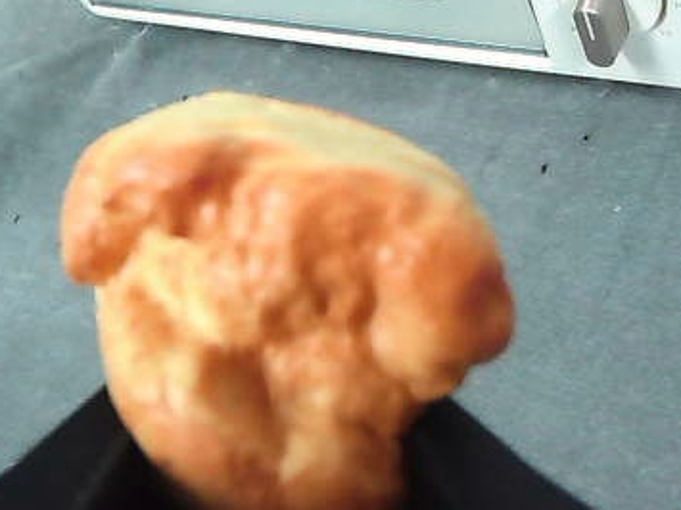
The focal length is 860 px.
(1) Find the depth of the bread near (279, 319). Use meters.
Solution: 0.083 m
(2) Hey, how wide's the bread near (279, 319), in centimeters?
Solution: 4.3 cm
